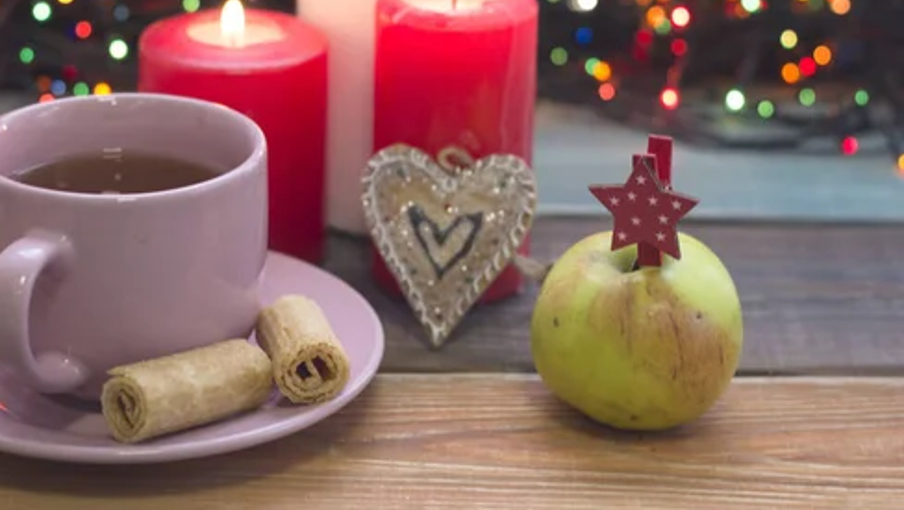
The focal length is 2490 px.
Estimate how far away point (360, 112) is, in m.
0.888
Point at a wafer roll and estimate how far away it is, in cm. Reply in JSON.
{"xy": [186, 390], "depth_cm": 70.6}
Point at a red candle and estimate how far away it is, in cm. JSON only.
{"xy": [458, 73], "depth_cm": 81.8}
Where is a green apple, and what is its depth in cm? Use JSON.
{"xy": [638, 332], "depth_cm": 72.3}
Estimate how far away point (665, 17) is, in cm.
109.3
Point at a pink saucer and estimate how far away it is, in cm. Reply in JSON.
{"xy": [71, 431], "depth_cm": 71.4}
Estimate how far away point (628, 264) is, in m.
0.744
